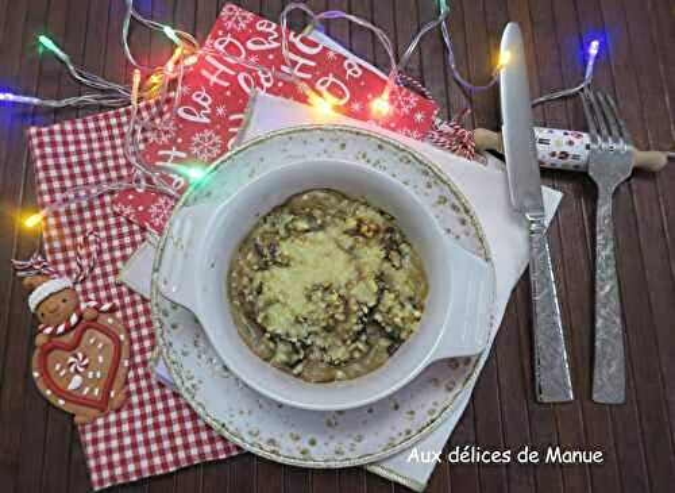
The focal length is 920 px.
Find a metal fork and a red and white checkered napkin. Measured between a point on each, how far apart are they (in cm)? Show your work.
Metal fork: at (606, 266), depth ≈ 60.1 cm
Red and white checkered napkin: at (147, 403), depth ≈ 58.0 cm
Difference in the image plane ≈ 30.6 cm
Depth difference = 60.1 - 58.0 = 2.1 cm
Straight-line distance = √(difference in the image plane² + depth difference²) = √(30.6² + 2.1²) = 30.7 cm
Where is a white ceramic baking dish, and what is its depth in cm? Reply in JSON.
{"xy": [378, 189], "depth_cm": 53.5}
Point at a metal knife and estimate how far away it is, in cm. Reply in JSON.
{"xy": [535, 218], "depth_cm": 58.6}
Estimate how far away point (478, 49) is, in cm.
64.6
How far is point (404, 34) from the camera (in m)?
0.648
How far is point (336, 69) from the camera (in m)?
0.628
